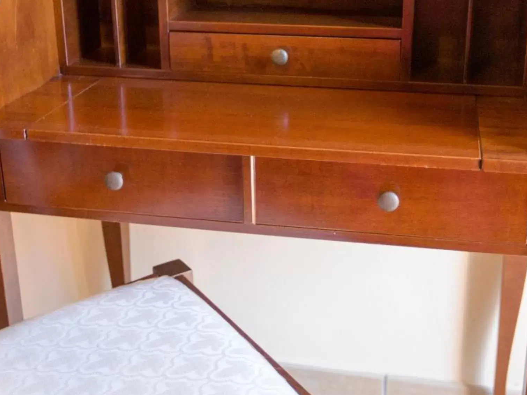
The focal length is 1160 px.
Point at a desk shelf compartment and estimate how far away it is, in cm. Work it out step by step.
Position in the image: (285, 7)
Edge pixels: (170, 5), (400, 12)
Span in the image = sqrt((400 - 170)**2 + (12 - 5)**2) = 230 px
Physical span ~ 36.2 cm
Depth = focal length * physical span / span in the image = 1160 * 36.2 / 230 = 182.6 cm
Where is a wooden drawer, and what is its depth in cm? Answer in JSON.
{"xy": [415, 195], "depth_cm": 150.3}
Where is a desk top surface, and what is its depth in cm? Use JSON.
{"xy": [284, 124], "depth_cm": 155.5}
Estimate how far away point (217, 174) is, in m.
1.56
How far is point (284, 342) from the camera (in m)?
2.15
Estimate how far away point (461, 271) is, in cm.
200.4
